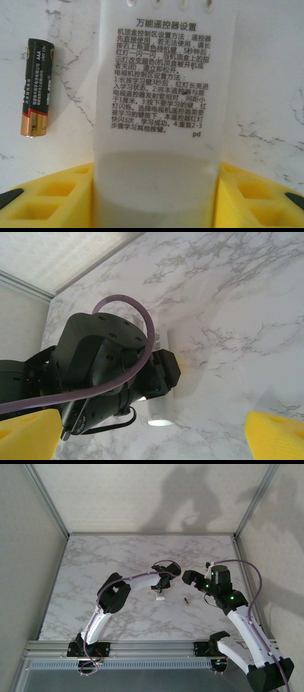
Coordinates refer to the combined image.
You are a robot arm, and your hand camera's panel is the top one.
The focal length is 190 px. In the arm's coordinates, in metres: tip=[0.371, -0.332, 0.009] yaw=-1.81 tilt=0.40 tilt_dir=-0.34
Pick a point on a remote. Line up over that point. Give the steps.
Remote: pixel (161, 95)
Going straight down, the gripper lands at: (153, 171)
Offset right in the picture ~ 0.002 m
Offset up in the picture ~ 0.040 m
Picture right, in the arm's axes = (cos(yaw), sin(yaw)) = (cos(-1.81), sin(-1.81)) = (-0.237, -0.972)
Picture up, in the arm's axes = (-sin(yaw), cos(yaw)) = (0.972, -0.237)
Move = offset right * picture right + offset up * picture up = 0.002 * (-0.237, -0.972) + 0.040 * (0.972, -0.237) = (0.038, -0.011) m
New position = tip + move = (0.371, -0.332) + (0.038, -0.011) = (0.409, -0.343) m
Distance to move = sqrt(0.038**2 + (-0.011)**2) = 0.040 m
Lined up already (within 0.02 m)? 0.040 >= 0.02, so no
